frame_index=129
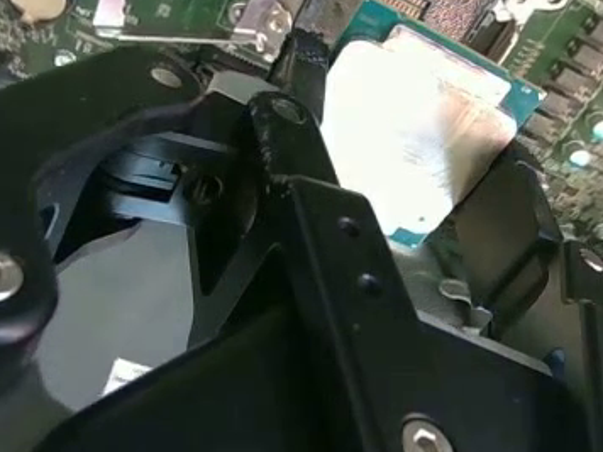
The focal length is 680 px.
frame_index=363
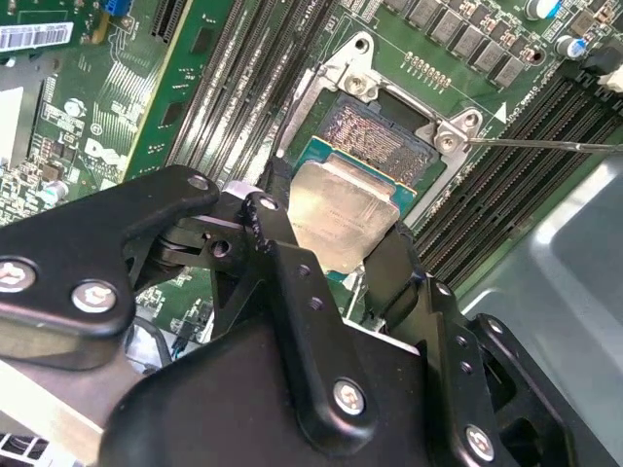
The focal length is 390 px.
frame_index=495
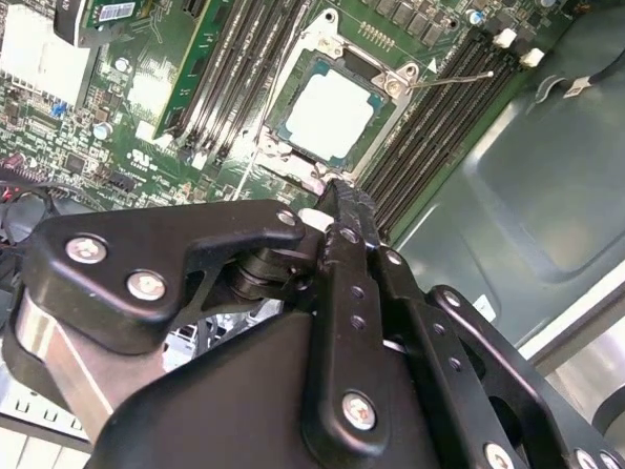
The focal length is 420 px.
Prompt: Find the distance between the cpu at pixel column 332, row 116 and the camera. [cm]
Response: The cpu at pixel column 332, row 116 lies at roughly 25.0 centimetres from the camera.

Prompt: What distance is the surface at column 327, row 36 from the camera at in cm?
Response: The range from the camera to the surface at column 327, row 36 is 23.1 centimetres.

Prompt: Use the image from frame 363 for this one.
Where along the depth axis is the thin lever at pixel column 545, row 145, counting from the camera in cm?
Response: The thin lever at pixel column 545, row 145 sits 16.3 centimetres from the camera.

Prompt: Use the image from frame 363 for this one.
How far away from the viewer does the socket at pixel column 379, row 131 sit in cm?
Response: The camera is separated from the socket at pixel column 379, row 131 by 16.4 centimetres.

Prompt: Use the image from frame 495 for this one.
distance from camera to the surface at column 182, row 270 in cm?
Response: From where the picture was taken, the surface at column 182, row 270 is about 7.7 centimetres away.

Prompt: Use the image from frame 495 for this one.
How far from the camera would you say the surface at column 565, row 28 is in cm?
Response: The camera sees the surface at column 565, row 28 at a depth of 23.1 centimetres.

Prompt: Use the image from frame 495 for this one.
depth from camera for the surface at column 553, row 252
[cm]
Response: Seen from the camera, the surface at column 553, row 252 lies at a depth of 17.7 centimetres.

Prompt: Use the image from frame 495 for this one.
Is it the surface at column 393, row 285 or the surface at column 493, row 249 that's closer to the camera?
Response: Of the surface at column 393, row 285 and the surface at column 493, row 249, the lower depth value goes to the surface at column 393, row 285.

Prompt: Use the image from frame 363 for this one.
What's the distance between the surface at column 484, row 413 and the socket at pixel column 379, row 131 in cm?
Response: The actual distance between the surface at column 484, row 413 and the socket at pixel column 379, row 131 is close to 11.9 centimetres.

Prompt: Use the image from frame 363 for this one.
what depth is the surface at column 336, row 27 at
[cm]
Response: The estimated depth of the surface at column 336, row 27 from the camera is 14.7 centimetres.

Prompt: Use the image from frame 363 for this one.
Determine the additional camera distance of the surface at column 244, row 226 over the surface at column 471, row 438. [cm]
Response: Relative to the camera, the surface at column 244, row 226 is deeper than the surface at column 471, row 438 by 4.0 centimetres.

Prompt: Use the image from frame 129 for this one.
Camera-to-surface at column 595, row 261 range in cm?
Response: The scene depth at the surface at column 595, row 261 is 11.7 centimetres.

